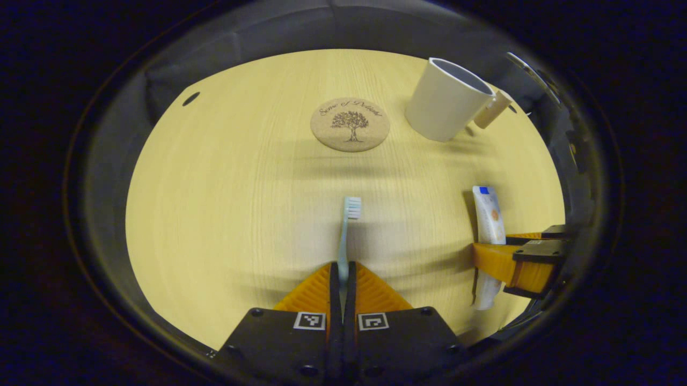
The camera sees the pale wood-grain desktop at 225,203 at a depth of 0.166 metres.
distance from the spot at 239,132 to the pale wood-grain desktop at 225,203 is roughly 0.114 metres
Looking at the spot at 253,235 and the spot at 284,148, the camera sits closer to the spot at 253,235.
